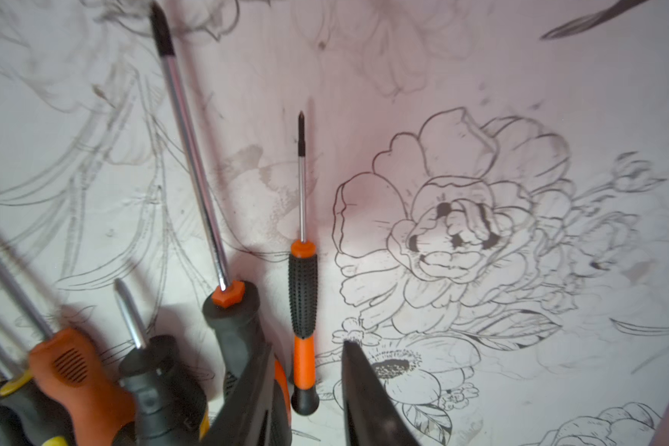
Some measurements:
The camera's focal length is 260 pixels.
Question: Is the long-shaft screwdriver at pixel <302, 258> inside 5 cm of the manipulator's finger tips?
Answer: Yes

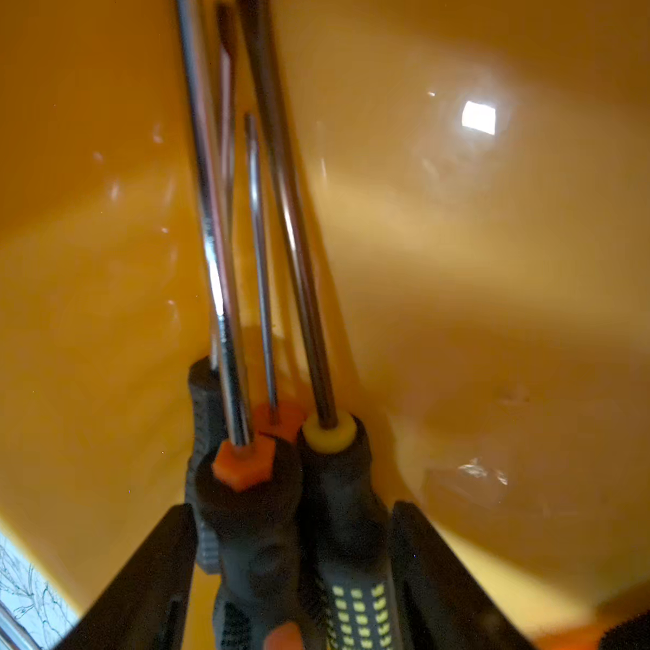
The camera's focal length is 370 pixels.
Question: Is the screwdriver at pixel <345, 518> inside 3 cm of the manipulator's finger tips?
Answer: Yes

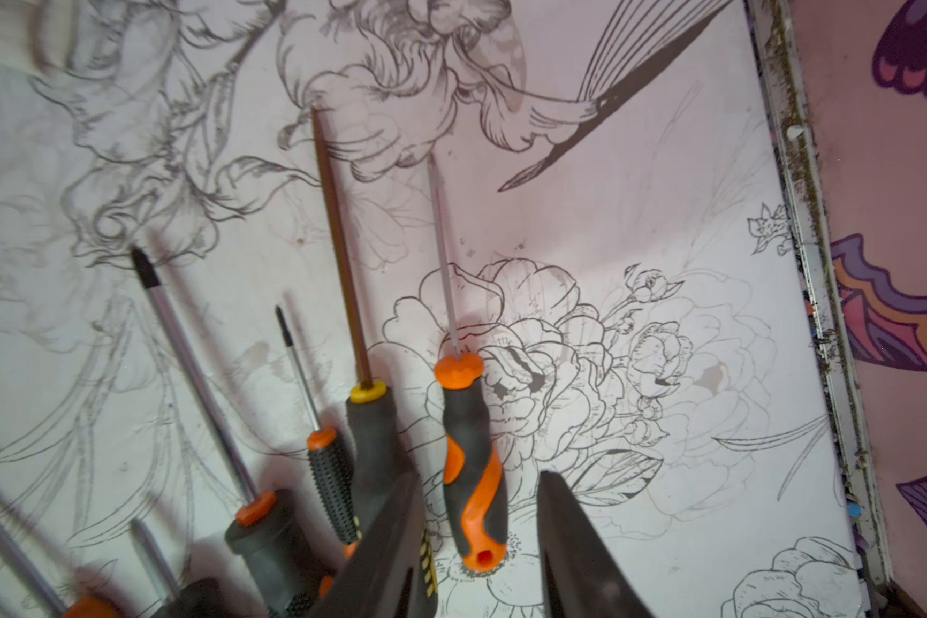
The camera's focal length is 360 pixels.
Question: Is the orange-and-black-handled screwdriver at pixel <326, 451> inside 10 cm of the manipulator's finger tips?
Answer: Yes

